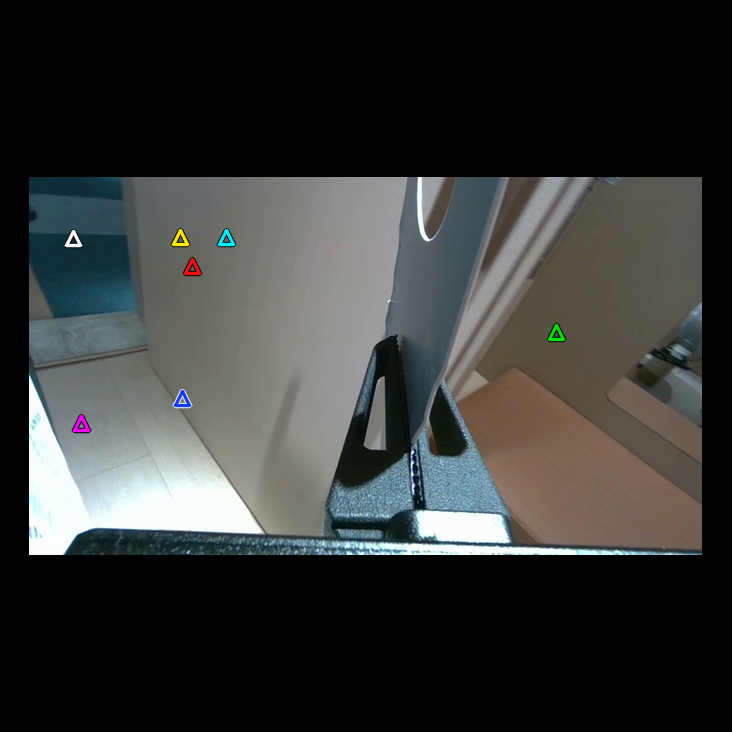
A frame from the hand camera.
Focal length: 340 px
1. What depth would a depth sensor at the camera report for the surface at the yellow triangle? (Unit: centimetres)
74.7 cm
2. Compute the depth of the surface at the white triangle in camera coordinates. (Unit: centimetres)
157.4 cm
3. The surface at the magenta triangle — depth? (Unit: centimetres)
93.0 cm
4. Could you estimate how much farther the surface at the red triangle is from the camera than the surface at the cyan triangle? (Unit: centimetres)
12.4 cm
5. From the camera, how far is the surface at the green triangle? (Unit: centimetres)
83.4 cm
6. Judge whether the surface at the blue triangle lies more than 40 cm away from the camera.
yes
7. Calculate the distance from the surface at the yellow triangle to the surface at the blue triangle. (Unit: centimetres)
48.5 cm
